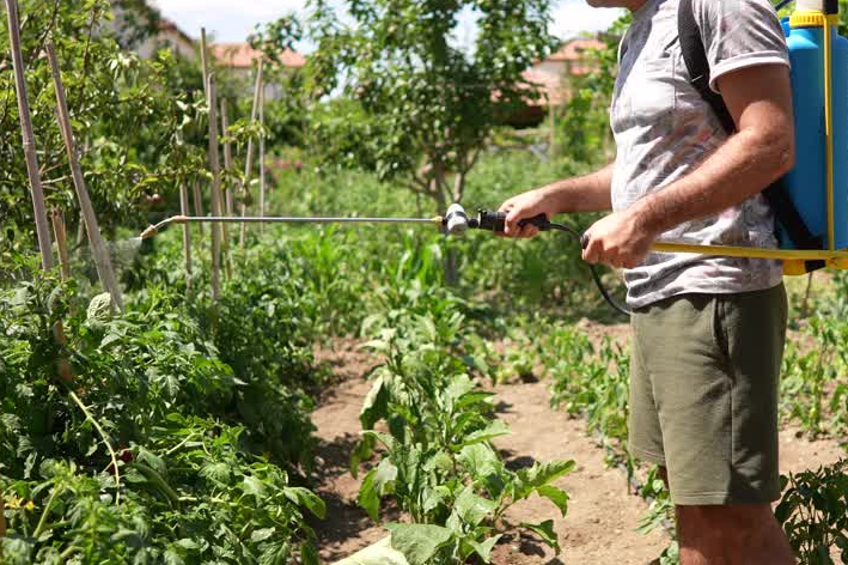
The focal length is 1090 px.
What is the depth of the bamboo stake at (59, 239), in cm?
297.7
